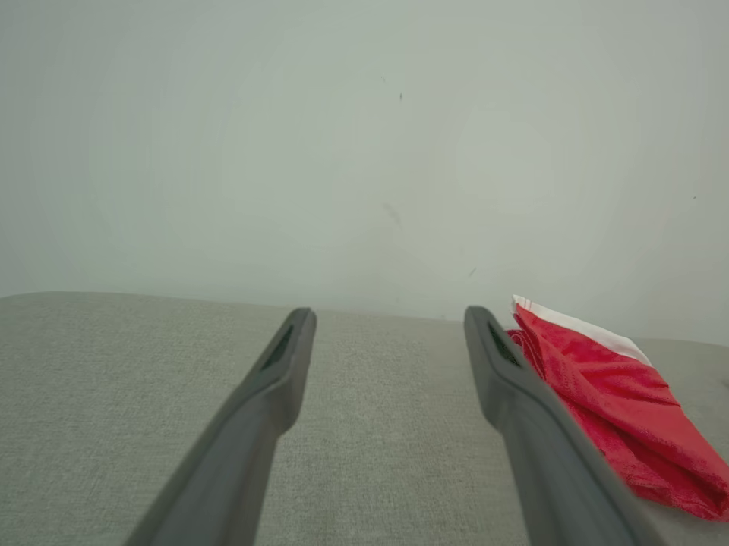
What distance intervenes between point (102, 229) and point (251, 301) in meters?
0.237

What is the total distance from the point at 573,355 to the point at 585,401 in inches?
2.35

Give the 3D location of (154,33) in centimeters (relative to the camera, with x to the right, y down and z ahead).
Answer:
(-26.5, -30.4, 47.9)

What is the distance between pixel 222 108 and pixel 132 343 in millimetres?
349

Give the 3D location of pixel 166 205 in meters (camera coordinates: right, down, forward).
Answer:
(-0.287, -0.099, 0.552)

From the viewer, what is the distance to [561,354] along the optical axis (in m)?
0.259

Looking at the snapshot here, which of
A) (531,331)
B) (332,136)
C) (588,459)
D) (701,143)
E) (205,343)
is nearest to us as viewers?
(588,459)

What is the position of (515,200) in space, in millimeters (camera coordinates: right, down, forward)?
(253, -122, 612)

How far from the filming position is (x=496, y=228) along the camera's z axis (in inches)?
24.60

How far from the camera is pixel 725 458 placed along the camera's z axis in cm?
27.7

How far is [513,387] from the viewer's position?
7.4 cm

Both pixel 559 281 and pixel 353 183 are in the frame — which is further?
pixel 559 281

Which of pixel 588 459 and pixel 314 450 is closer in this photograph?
pixel 588 459

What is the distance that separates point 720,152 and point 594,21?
1.157ft

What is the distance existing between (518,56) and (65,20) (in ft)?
1.975

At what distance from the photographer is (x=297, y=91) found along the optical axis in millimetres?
522

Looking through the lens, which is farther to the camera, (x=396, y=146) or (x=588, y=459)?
(x=396, y=146)

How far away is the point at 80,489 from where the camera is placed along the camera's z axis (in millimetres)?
193

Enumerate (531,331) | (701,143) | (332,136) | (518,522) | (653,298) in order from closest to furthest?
(518,522) → (531,331) → (332,136) → (701,143) → (653,298)

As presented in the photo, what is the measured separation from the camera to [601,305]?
70.4 cm

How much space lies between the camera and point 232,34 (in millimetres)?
489

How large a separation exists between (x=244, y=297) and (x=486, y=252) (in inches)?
16.42

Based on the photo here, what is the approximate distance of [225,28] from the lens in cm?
48.6
